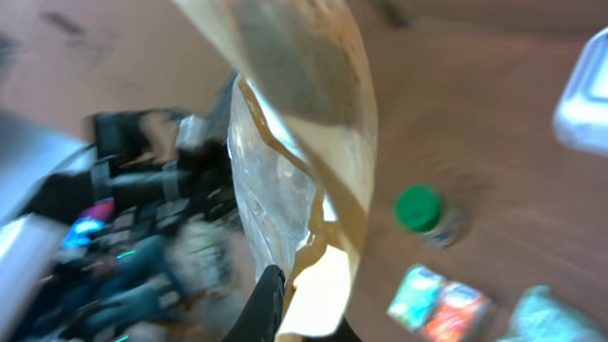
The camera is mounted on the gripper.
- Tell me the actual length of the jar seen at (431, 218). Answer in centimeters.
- 9.4 centimeters
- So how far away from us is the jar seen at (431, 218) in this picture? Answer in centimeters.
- 39.7 centimeters
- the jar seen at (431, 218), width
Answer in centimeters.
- 5.9 centimeters
